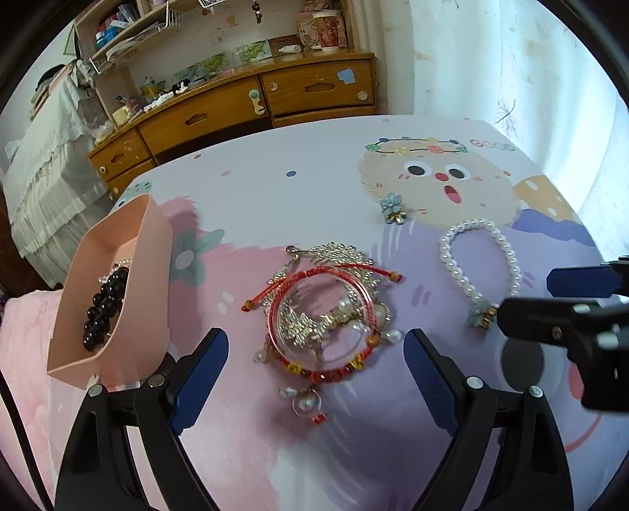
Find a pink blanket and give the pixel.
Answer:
(24, 354)

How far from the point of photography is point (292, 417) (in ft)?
0.37

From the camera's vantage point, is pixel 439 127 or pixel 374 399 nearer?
pixel 374 399

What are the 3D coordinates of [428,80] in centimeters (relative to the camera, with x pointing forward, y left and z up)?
(30.5, -21.0, 33.9)

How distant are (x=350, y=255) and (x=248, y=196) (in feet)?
0.44

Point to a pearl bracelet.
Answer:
(446,252)

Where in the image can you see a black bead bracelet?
(104, 307)

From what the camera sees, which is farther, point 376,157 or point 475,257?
point 376,157

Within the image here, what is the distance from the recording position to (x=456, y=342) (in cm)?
12.0

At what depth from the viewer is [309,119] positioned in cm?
67.9

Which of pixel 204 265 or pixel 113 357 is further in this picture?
pixel 204 265

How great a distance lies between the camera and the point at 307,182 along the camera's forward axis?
0.23 m

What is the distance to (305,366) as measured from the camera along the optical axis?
0.394ft

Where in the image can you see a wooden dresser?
(275, 102)

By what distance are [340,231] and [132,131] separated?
946 mm

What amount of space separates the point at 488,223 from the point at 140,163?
1088 millimetres

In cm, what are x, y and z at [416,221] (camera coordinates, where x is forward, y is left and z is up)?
(17.7, -8.2, 3.6)

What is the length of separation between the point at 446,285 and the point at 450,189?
107mm

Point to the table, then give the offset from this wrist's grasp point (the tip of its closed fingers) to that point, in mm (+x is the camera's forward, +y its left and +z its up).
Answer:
[315, 189], offset (87, -2, 107)

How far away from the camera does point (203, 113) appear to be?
2.036ft

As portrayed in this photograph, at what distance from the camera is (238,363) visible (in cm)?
13.6

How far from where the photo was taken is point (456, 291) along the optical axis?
138 millimetres
